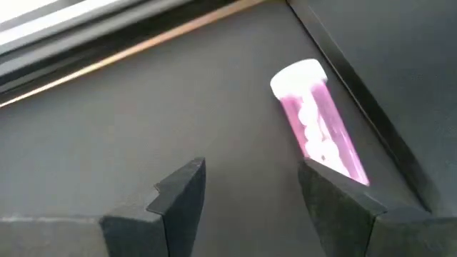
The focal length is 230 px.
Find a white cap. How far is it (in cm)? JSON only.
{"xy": [298, 77], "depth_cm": 11.9}
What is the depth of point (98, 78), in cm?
13.8
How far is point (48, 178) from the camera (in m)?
0.12
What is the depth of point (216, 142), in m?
0.12
